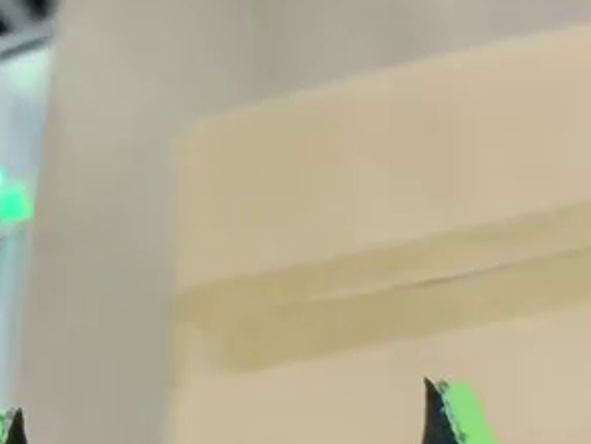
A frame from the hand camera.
The distance of the spot at (x=222, y=166) from the box located at (x=499, y=273) is about 155 mm.
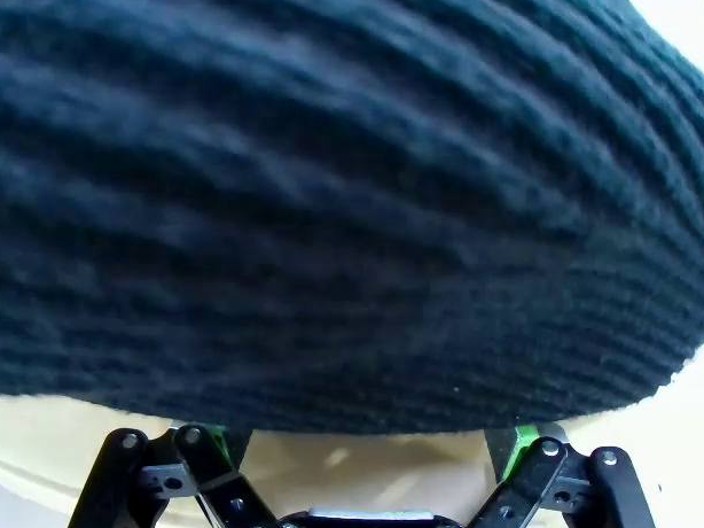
The distance of the spot at (x=466, y=498) from the spot at (x=451, y=463) is about 26 mm.
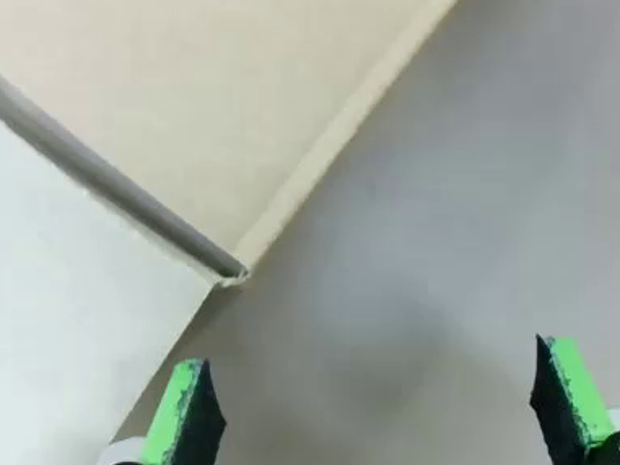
The distance of the box located at (x=204, y=4) from the spot at (x=352, y=340) is about 155 mm.
